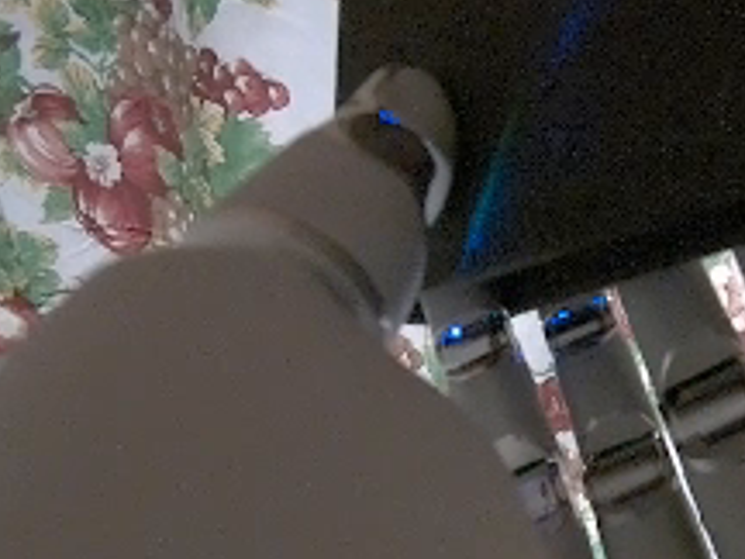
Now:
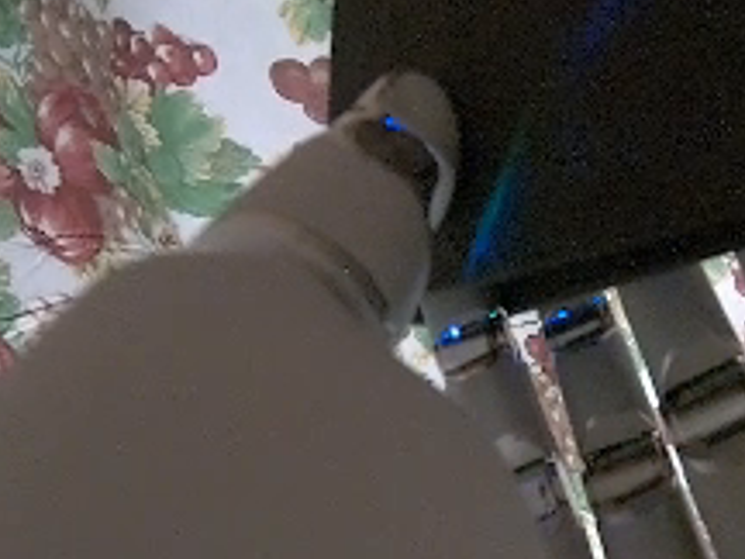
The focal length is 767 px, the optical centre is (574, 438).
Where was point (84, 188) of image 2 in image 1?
[141, 186]
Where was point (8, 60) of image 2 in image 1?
[94, 63]
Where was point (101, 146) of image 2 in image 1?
[165, 153]
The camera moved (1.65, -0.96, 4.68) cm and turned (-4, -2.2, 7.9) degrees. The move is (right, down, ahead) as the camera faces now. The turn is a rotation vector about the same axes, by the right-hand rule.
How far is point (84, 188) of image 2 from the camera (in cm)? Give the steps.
Same point in image 1: (141, 186)
Lens distortion: small, but non-square pixels can throw off triangulation
Estimated depth: about 59.8 cm
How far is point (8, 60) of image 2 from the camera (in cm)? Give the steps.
Same point in image 1: (94, 63)
Lens distortion: small, but non-square pixels can throw off triangulation
Estimated depth: about 56.1 cm
